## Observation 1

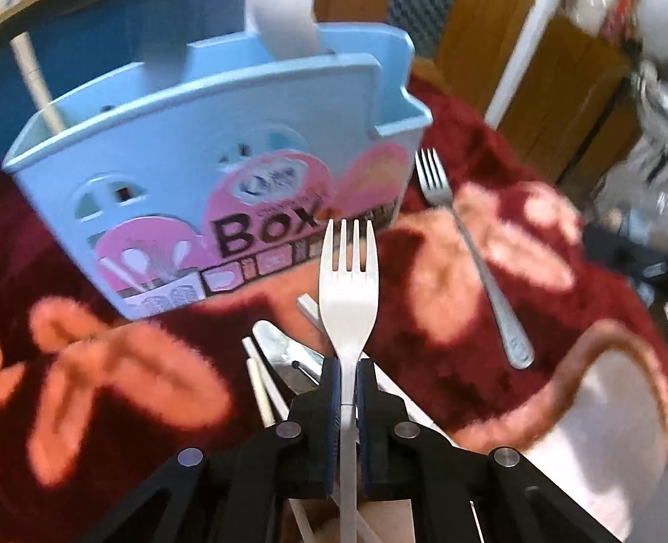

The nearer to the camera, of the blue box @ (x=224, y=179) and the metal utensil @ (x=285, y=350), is the blue box.
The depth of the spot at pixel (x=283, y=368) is 0.136 m.
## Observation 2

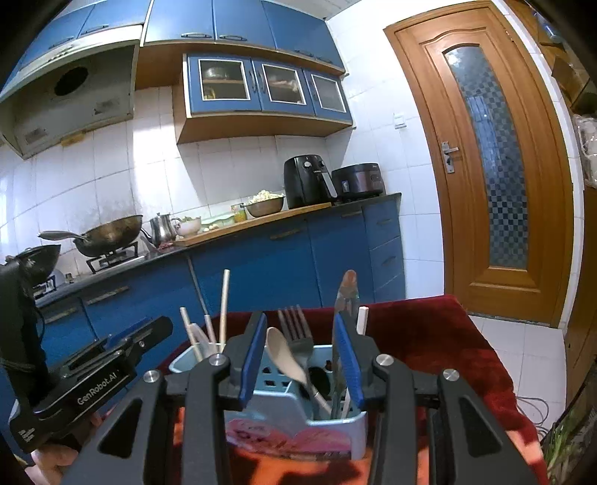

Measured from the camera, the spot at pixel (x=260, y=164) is 1.290 m away.
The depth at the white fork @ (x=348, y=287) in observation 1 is 0.133 m.
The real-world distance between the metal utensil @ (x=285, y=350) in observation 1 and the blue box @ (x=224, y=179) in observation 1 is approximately 0.078 m.
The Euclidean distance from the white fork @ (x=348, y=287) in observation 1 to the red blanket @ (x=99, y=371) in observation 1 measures 0.135 m.
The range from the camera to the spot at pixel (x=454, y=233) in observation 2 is 1.095 m.
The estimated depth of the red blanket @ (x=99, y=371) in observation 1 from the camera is 0.126 m.
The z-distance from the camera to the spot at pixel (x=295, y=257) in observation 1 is 0.173 m.
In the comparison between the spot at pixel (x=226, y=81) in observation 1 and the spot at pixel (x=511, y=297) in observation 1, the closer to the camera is the spot at pixel (x=226, y=81) in observation 1.
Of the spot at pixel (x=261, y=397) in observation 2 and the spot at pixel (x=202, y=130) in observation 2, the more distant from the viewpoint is the spot at pixel (x=202, y=130) in observation 2.
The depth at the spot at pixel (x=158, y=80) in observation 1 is 0.114 m.
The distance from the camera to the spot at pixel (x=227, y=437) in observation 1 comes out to 0.120 m.
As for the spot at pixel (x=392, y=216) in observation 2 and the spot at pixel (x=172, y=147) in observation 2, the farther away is the spot at pixel (x=392, y=216) in observation 2.
